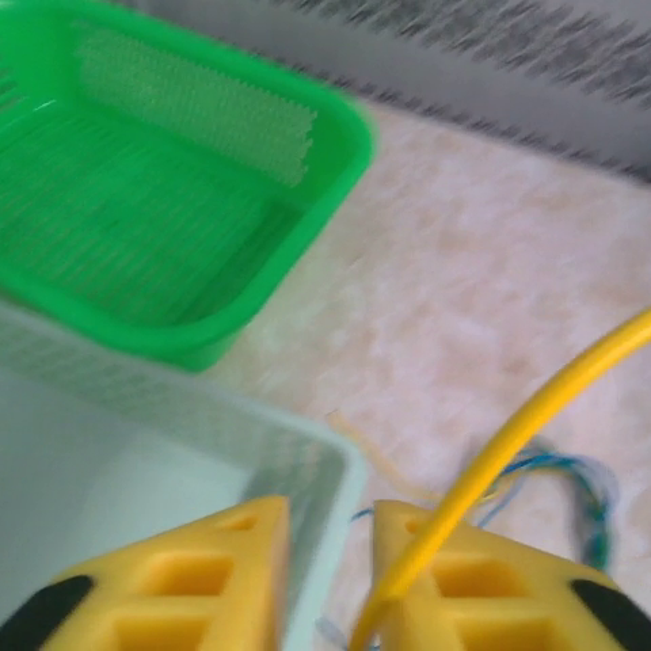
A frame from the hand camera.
<question>Which half of the photo could you skip when looking for the part of the white basket at 54,448, right or left?</question>
<answer>right</answer>
<question>After spinning the image half a turn, is the green basket at 136,175 on the left-hand side?</question>
<answer>no</answer>
